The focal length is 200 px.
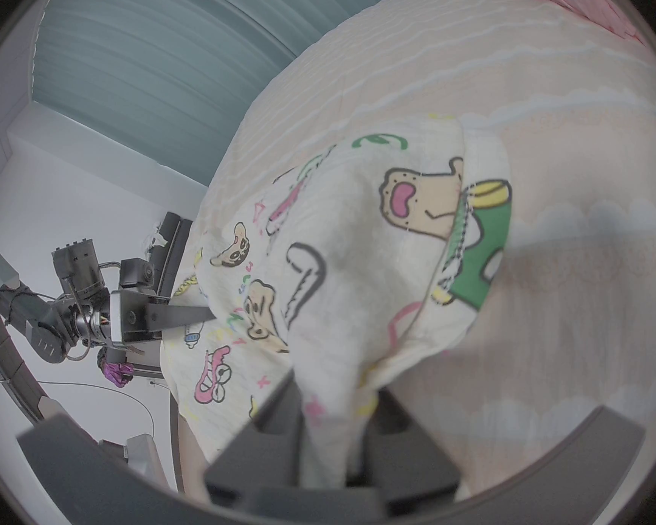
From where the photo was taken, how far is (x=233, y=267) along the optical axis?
7.60 inches

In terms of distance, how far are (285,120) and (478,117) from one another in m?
0.33

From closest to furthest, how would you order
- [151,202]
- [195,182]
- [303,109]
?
[303,109]
[151,202]
[195,182]

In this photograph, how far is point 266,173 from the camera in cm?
26.4

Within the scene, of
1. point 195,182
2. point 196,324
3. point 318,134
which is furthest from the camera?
point 195,182

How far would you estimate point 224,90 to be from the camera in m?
0.99

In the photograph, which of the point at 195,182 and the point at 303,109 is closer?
the point at 303,109

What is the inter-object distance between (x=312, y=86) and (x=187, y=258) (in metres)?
0.55

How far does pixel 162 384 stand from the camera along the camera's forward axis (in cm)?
143.3

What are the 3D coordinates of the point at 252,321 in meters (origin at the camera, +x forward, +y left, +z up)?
(0.148, 0.061, -0.048)

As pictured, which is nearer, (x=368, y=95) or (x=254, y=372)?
(x=254, y=372)

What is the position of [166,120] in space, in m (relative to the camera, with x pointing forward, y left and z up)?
(1.087, 1.339, 1.170)

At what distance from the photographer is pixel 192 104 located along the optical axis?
3.384 ft

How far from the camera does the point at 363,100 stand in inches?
6.63

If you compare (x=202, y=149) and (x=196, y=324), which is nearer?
(x=196, y=324)

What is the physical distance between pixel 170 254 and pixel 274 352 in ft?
6.73

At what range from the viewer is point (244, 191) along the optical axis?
0.30 m

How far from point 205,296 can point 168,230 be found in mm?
2005

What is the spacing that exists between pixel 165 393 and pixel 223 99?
276.2 centimetres

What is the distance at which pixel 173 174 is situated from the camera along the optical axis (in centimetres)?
157.5

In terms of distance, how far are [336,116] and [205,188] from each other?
226.4cm

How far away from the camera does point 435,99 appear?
0.11 m

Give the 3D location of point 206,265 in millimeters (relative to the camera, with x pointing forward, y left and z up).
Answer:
(198, 137, -4)
